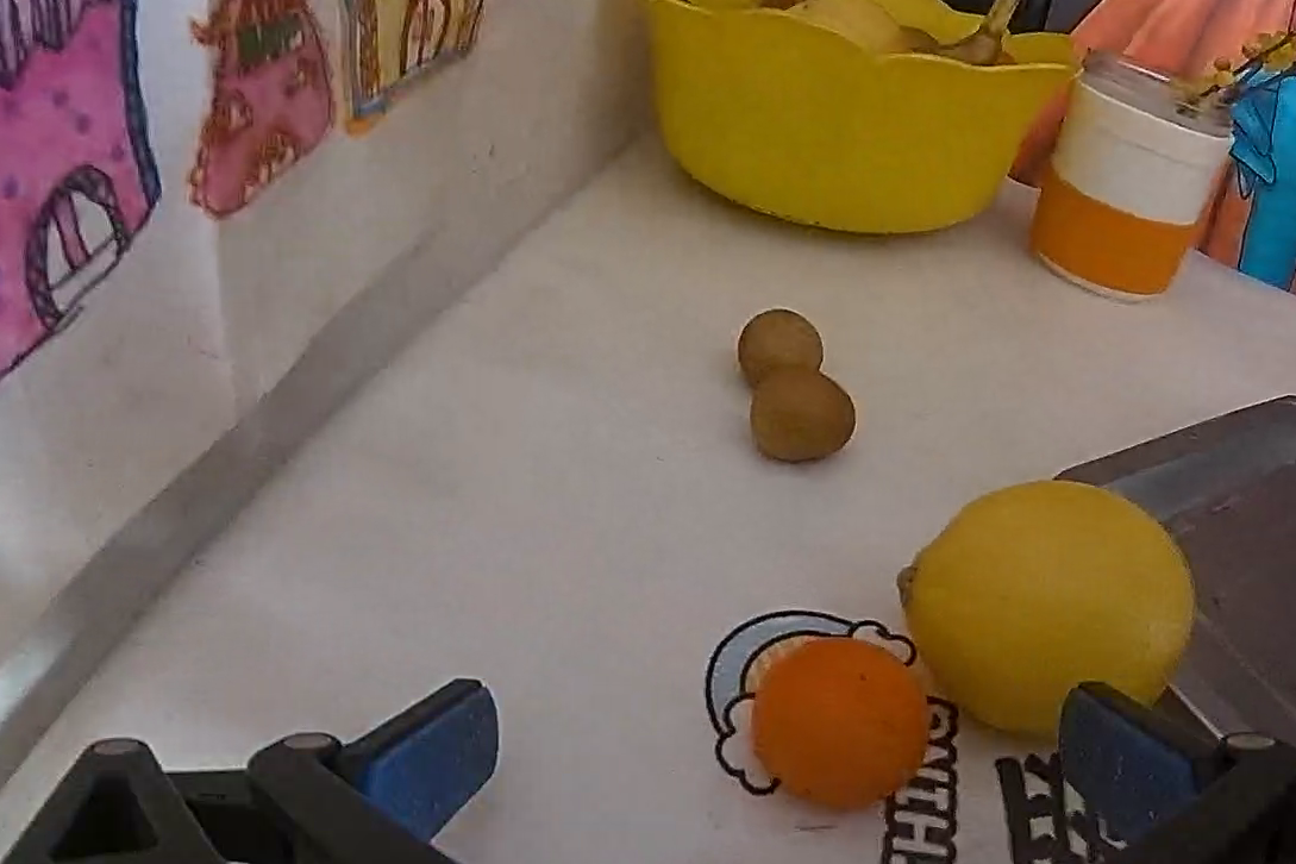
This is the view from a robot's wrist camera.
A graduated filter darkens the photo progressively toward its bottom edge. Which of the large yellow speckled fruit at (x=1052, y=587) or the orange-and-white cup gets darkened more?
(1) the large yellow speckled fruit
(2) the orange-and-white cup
(1) the large yellow speckled fruit

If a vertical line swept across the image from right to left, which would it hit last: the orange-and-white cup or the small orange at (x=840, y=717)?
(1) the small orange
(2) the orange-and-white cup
(1) the small orange

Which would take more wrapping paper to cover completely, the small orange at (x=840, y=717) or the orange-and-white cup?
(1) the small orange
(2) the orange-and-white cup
(2) the orange-and-white cup

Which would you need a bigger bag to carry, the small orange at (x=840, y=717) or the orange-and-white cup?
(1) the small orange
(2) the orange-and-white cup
(2) the orange-and-white cup

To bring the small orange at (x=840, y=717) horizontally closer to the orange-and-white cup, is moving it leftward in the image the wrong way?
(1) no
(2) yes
(2) yes

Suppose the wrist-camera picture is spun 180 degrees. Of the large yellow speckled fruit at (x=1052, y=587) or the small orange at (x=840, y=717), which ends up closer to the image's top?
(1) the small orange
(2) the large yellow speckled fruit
(1) the small orange

